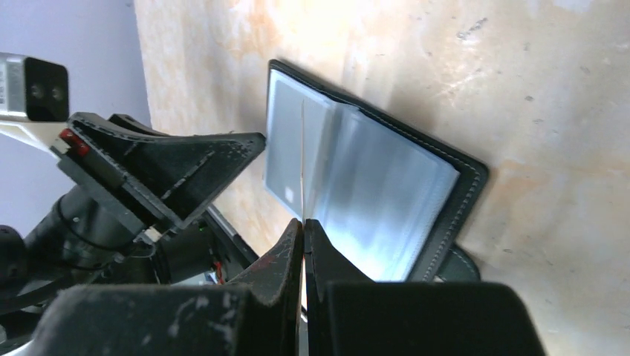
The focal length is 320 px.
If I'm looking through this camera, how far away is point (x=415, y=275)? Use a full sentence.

The camera's distance to point (x=415, y=275) comes out to 16.3 cm.

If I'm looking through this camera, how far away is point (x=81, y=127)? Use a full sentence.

The camera's distance to point (x=81, y=127) comes out to 20.2 cm.

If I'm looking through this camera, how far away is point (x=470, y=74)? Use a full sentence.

The camera's distance to point (x=470, y=74) comes out to 12.6 cm.

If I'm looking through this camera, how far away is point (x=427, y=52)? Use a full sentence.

The camera's distance to point (x=427, y=52) comes out to 13.7 cm.

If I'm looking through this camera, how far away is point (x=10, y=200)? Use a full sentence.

The camera's distance to point (x=10, y=200) comes out to 50.5 cm.

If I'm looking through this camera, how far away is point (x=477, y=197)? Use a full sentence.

The camera's distance to point (x=477, y=197) comes out to 13.3 cm.

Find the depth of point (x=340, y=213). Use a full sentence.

Point (x=340, y=213) is at a depth of 19.7 cm.

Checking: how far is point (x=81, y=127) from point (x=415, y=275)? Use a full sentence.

Point (x=81, y=127) and point (x=415, y=275) sit about 21.9 cm from each other.

